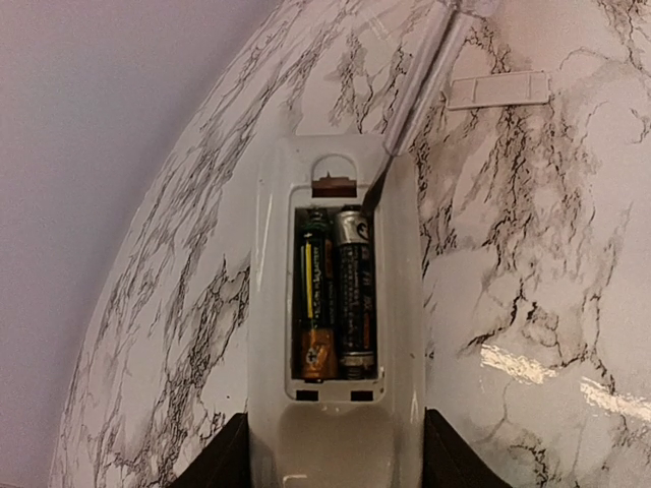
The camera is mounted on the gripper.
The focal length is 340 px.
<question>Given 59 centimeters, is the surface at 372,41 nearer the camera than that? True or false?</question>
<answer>true</answer>
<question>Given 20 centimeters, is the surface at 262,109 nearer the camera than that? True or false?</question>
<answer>false</answer>
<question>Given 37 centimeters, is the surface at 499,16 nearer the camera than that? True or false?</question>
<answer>true</answer>
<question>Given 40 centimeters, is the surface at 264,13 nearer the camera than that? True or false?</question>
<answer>false</answer>
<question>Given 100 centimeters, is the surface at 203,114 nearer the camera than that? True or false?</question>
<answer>true</answer>
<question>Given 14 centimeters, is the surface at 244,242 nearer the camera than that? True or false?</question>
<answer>false</answer>
